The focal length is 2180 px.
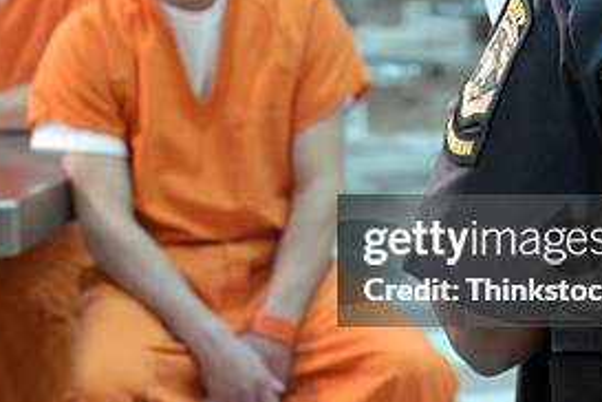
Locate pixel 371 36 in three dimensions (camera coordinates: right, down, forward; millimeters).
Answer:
(309, -718, 9545)

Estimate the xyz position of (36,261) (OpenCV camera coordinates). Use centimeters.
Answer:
(-43, 10, 357)

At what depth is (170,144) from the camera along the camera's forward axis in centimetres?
327

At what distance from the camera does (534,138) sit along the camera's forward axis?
134 cm

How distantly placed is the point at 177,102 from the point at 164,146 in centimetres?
8

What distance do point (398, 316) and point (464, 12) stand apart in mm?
5536

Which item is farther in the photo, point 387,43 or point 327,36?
point 387,43

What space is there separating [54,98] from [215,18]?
0.29 meters

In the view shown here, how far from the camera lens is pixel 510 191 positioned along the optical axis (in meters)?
1.35

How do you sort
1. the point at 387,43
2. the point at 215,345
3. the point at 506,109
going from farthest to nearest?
the point at 387,43 → the point at 215,345 → the point at 506,109

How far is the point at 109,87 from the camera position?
329 centimetres

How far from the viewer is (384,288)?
1.58 metres

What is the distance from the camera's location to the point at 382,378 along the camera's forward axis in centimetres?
299

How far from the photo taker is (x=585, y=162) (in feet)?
4.39

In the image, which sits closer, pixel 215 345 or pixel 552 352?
pixel 552 352

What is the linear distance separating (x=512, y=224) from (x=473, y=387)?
3.11 metres

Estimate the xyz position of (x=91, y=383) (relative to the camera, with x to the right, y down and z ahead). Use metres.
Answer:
(-0.28, 0.25, 2.97)

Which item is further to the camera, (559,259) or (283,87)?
(283,87)

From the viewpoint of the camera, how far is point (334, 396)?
10.0 feet

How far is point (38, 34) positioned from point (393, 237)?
2.51 m

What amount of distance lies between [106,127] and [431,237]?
6.26ft

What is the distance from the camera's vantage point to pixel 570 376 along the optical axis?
139cm

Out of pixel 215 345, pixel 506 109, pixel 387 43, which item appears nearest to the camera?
pixel 506 109
